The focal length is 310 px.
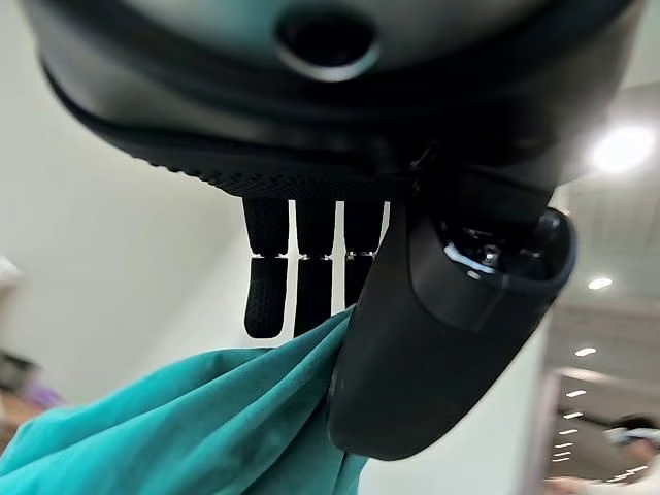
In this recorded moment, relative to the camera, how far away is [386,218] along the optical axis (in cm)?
14.4

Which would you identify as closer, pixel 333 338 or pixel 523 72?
pixel 523 72

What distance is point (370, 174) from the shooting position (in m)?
0.068

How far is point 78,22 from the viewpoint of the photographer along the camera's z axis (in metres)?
0.043

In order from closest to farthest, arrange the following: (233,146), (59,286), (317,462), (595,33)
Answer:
1. (595,33)
2. (233,146)
3. (317,462)
4. (59,286)

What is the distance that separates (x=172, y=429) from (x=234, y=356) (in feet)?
0.093

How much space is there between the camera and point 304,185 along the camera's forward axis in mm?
81

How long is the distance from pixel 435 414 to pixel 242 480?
60mm

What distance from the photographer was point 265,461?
0.293 feet

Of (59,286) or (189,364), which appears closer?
(189,364)

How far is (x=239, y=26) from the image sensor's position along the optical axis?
44 mm

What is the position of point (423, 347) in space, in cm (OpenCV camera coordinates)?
(1.5, 1.7, 6.1)

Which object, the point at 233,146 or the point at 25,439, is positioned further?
the point at 25,439

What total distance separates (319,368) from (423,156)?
6.6cm

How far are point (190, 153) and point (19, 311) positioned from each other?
128.5 centimetres

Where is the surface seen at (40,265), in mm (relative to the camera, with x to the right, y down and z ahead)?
(-917, 18, 935)

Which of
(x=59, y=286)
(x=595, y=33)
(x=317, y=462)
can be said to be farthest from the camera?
(x=59, y=286)

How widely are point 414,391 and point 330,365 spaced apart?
0.031m

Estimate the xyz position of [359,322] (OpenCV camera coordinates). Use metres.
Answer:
(0.003, 0.015, 0.074)

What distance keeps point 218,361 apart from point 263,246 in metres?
0.053

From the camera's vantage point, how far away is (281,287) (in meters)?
0.150

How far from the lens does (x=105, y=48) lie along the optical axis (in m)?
0.048

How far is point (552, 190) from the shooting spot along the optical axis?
0.198 ft
